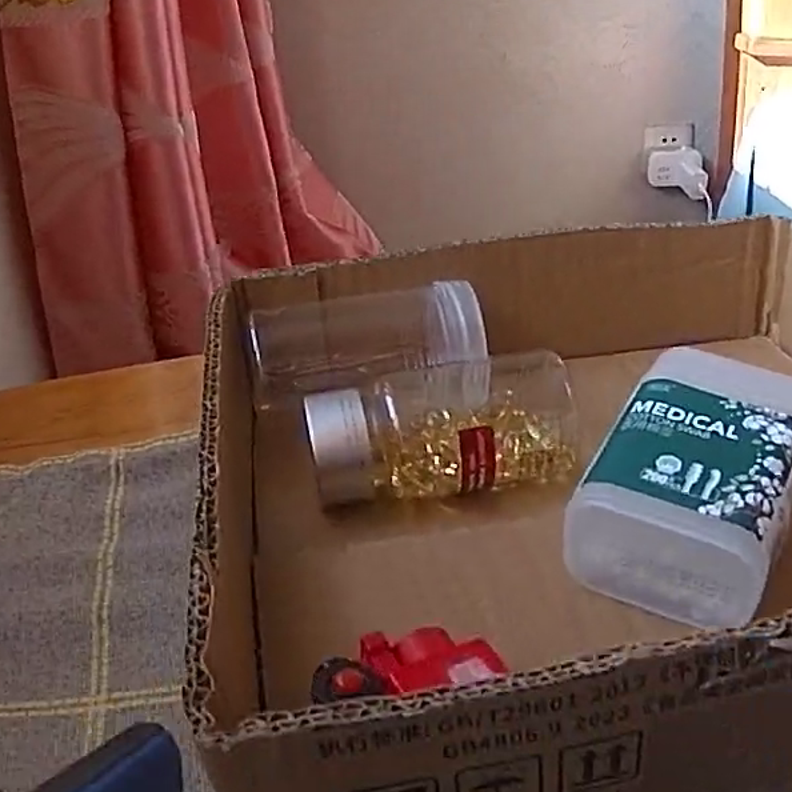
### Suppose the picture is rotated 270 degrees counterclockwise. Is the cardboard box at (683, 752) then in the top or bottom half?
Bottom.

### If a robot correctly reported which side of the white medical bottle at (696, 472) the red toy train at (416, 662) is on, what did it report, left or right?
Left.

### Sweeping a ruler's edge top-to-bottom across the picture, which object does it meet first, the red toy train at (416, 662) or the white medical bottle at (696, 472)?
The white medical bottle.

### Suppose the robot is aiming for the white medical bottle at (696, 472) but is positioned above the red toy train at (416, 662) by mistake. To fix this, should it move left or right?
Right.

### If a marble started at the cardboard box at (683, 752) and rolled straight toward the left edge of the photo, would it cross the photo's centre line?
Yes.

